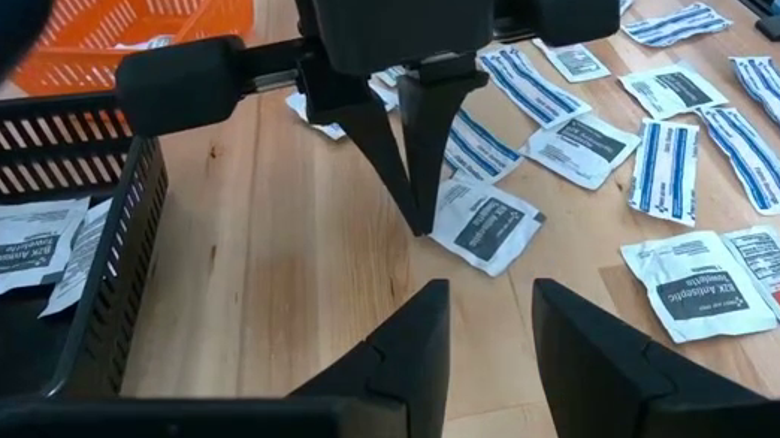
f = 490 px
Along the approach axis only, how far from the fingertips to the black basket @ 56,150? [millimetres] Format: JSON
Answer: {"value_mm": 137}
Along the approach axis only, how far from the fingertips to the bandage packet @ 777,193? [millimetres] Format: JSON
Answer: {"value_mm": 159}
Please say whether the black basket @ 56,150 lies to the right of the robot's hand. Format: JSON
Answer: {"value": false}
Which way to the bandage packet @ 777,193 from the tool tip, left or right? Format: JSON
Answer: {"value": "right"}
